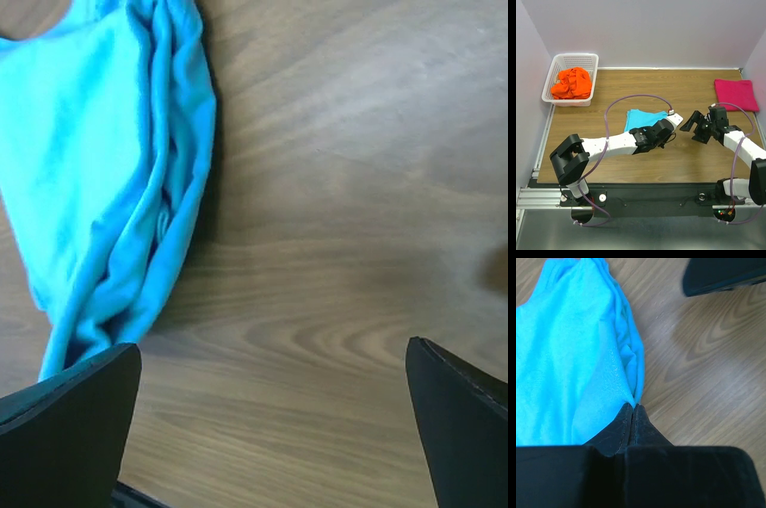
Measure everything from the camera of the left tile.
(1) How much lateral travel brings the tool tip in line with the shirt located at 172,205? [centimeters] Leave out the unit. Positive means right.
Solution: -4.5
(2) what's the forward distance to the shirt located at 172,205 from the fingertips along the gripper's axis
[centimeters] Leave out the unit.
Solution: 7.9
